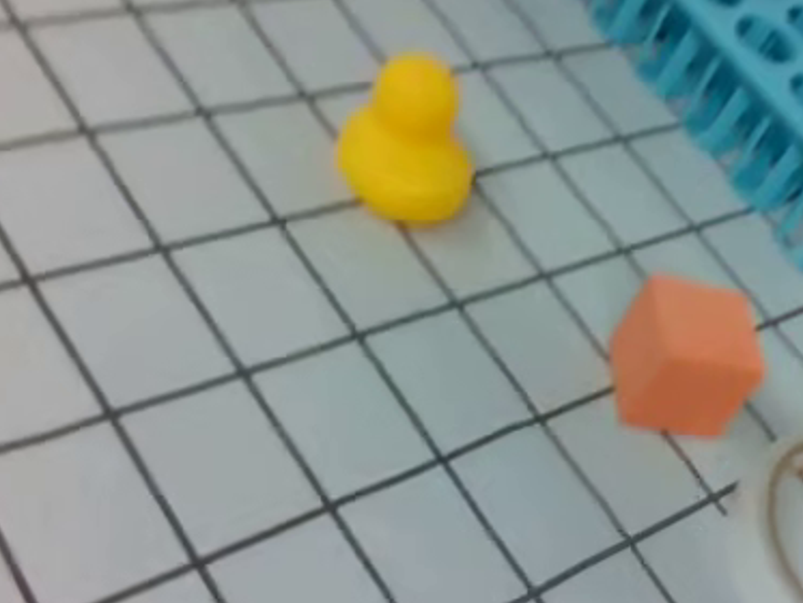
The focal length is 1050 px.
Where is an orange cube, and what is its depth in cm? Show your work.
Location: (683, 345)
Opposite edges: (610, 343), (762, 370)
Span in the image = √((762 - 610)² + (370 - 343)²) = 154 px
Actual span ≈ 6.4 cm
Depth = focal length × actual span / span in the image = 1050 × 6.4 / 154 = 43.6 cm
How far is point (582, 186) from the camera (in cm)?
49.6
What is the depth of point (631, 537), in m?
0.41
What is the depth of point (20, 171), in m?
0.39
